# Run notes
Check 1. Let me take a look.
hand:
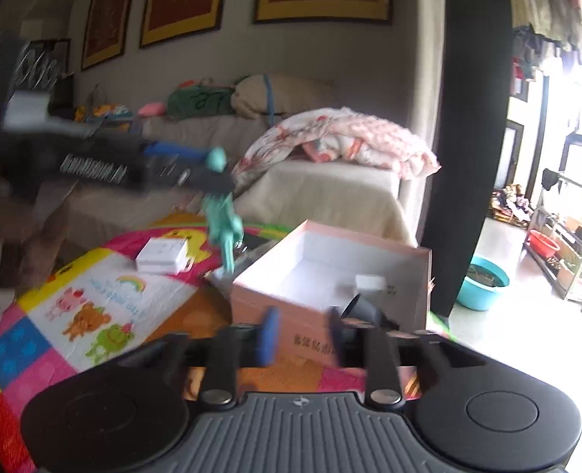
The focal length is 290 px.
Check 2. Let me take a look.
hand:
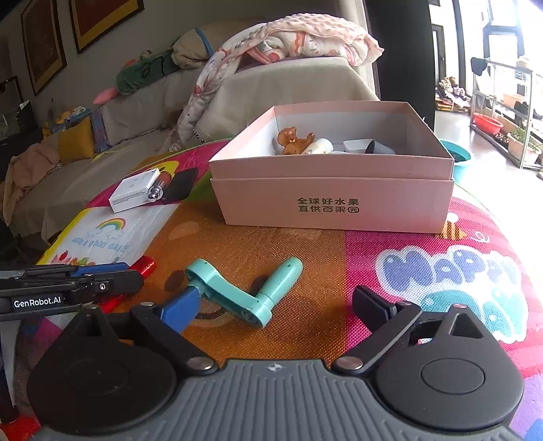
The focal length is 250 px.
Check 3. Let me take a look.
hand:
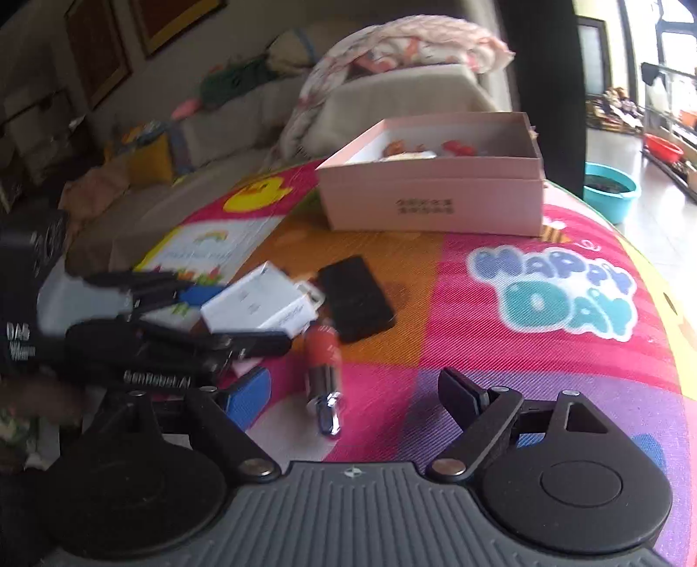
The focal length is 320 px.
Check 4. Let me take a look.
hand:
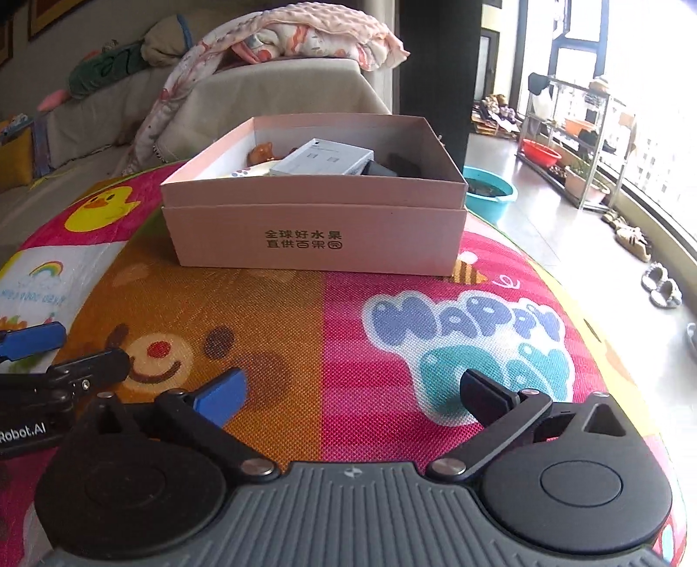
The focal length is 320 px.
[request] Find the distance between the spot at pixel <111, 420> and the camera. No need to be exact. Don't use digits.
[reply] sixty-eight millimetres
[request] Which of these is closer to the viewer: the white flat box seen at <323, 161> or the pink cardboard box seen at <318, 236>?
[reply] the pink cardboard box
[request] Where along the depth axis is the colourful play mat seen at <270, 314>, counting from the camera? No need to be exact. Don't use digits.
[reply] one hundred ninety-one millimetres
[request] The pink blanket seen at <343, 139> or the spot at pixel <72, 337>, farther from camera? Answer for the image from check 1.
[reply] the pink blanket seen at <343, 139>
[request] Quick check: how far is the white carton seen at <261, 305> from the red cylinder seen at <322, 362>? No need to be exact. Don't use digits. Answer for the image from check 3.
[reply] sixty-eight millimetres
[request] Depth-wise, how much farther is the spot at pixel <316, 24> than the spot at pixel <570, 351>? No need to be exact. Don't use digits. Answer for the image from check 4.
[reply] one hundred eighty-three millimetres
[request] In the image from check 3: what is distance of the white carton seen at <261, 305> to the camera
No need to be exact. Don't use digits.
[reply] two hundred thirteen millimetres
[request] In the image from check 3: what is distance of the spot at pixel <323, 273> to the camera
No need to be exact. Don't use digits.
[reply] two hundred sixty millimetres
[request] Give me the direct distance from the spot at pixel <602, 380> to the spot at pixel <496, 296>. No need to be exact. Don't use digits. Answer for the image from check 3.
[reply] ninety-one millimetres
